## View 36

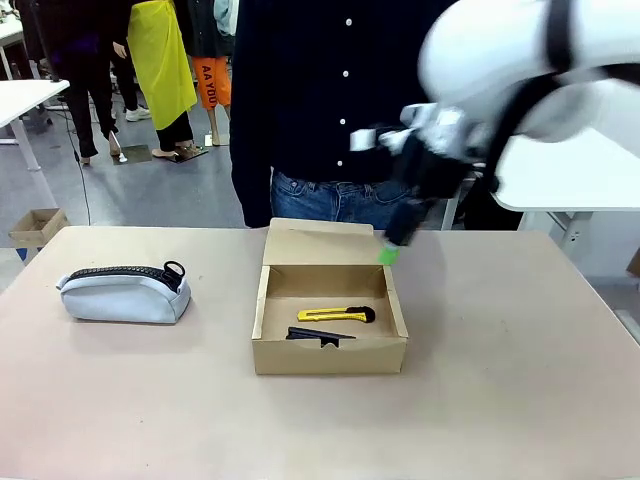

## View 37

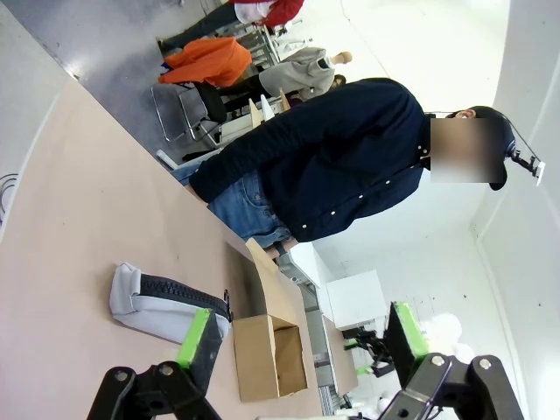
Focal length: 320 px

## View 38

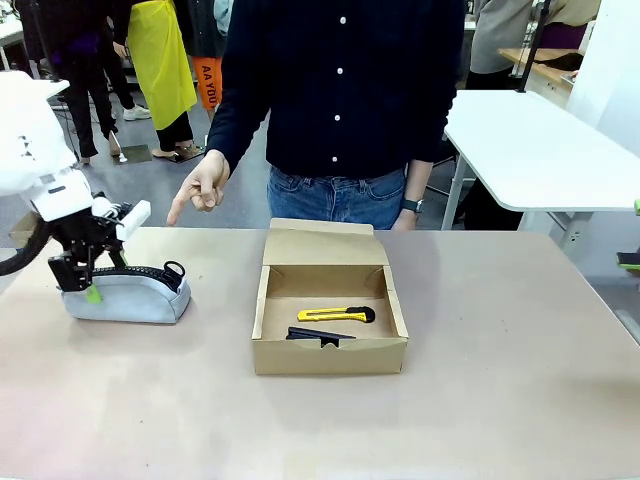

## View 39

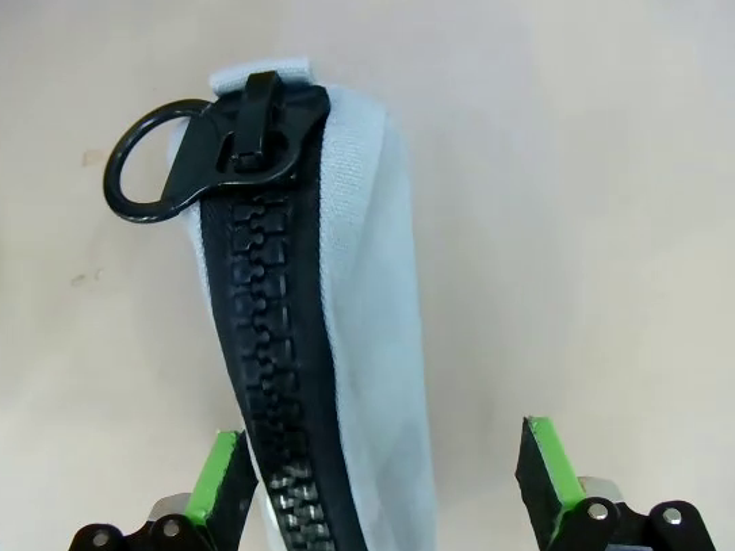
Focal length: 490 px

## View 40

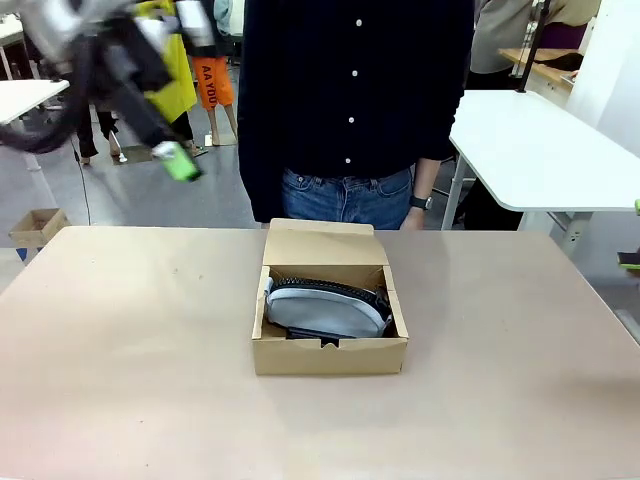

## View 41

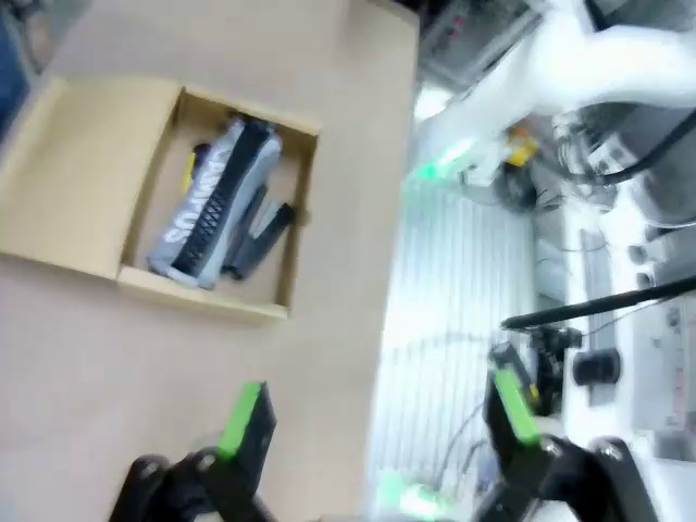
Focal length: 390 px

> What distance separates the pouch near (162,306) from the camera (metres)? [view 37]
0.36
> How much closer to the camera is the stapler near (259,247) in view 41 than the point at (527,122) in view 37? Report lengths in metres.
1.46
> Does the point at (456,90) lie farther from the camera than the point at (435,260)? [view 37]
No
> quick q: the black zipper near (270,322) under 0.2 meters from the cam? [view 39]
Yes
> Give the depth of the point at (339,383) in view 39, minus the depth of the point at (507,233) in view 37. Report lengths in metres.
-2.32
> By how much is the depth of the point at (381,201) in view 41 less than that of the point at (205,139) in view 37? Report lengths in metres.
2.19
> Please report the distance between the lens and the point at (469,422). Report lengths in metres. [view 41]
0.73
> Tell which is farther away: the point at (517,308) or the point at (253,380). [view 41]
point at (517,308)
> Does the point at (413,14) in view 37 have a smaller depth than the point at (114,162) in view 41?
No
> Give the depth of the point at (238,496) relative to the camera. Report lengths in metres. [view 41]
0.08
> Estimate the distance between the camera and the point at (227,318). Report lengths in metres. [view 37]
0.48
